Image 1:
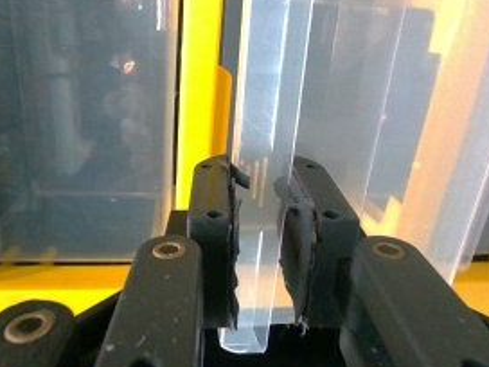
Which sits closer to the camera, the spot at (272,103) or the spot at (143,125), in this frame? The spot at (272,103)
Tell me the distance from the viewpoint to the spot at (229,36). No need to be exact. Around 125 millimeters
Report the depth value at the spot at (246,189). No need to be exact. Around 94 millimeters
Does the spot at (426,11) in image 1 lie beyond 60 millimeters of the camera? Yes
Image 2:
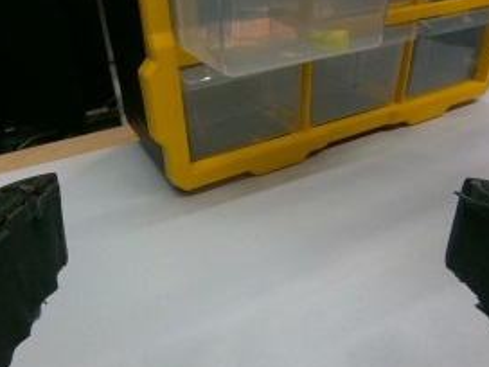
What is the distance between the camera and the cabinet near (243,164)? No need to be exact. Around 339 millimeters
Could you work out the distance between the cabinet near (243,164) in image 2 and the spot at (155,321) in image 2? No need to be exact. Around 158 millimeters
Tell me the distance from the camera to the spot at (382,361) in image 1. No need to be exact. Around 64 millimeters
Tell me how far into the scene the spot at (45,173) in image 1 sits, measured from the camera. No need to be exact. Around 140 millimeters
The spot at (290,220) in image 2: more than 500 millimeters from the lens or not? No
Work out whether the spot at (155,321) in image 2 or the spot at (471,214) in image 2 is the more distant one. The spot at (155,321) in image 2
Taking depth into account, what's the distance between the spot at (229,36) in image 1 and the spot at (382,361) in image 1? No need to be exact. Around 101 millimeters
